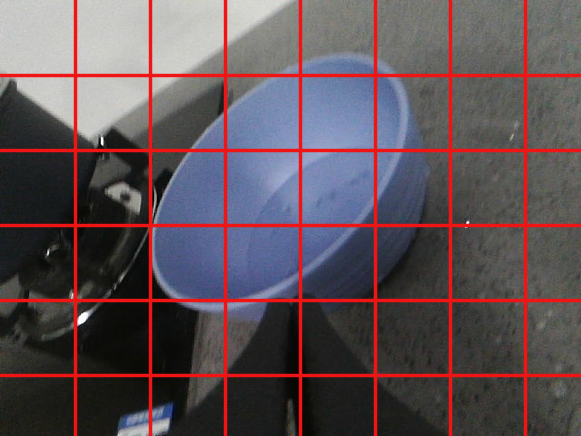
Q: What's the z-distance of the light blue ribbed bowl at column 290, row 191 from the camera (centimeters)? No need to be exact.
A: 27 cm
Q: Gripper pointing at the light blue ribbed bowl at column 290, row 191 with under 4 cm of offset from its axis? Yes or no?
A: yes
